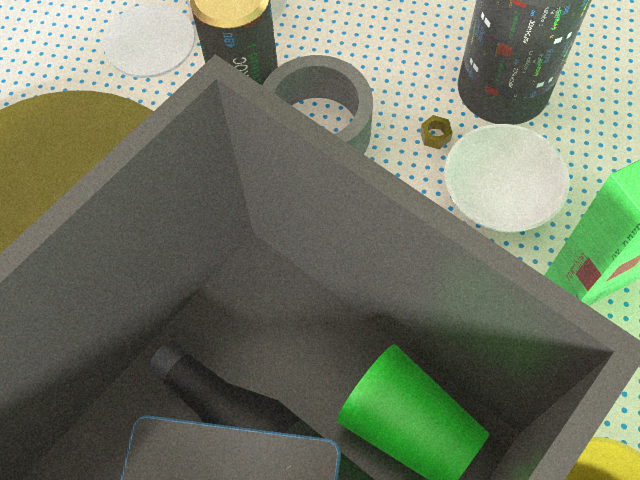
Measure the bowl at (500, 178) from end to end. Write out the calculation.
Physical size ≈ 10.4 cm
Edge pixels: (445, 178), (569, 178)
Size in pixels = 569 - 445 = 124 px
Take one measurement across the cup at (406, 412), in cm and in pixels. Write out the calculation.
Physical size ≈ 9.1 cm
Edge pixels: (361, 380), (472, 459)
Size in pixels = sqrt((472 - 361)^2 + (459 - 380)^2) = 136 px
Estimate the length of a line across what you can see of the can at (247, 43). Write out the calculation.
Physical size ≈ 6.4 cm
Edge pixels: (200, 43), (274, 43)
Size in pixels = 274 - 200 = 74 px
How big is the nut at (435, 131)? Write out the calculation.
Physical size ≈ 2.8 cm
Edge pixels: (421, 128), (451, 136)
Size in pixels = sqrt((451 - 421)^2 + (136 - 128)^2) = 31 px
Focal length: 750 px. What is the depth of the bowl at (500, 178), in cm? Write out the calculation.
Depth = focal length * physical size / size in pixels = 750 * 10.4 / 124 = 62.9 cm
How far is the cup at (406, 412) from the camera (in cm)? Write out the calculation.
Depth = focal length * physical size / size in pixels = 750 * 9.1 / 136 = 50.2 cm
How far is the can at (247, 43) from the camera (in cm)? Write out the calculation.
Depth = focal length * physical size / size in pixels = 750 * 6.4 / 74 = 64.9 cm
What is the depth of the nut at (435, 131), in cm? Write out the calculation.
Depth = focal length * physical size / size in pixels = 750 * 2.8 / 31 = 67.7 cm
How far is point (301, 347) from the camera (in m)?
0.606
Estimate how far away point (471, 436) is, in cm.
51.3
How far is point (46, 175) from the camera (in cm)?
67.9
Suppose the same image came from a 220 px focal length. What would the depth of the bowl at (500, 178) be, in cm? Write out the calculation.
Depth = focal length * physical size / size in pixels = 220 * 10.4 / 124 = 18.5 cm
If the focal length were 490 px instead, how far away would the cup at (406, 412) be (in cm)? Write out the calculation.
Depth = focal length * physical size / size in pixels = 490 * 9.1 / 136 = 32.8 cm
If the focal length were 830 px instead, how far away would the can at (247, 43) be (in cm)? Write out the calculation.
Depth = focal length * physical size / size in pixels = 830 * 6.4 / 74 = 71.8 cm
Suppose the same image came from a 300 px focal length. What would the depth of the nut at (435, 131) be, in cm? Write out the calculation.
Depth = focal length * physical size / size in pixels = 300 * 2.8 / 31 = 27.1 cm
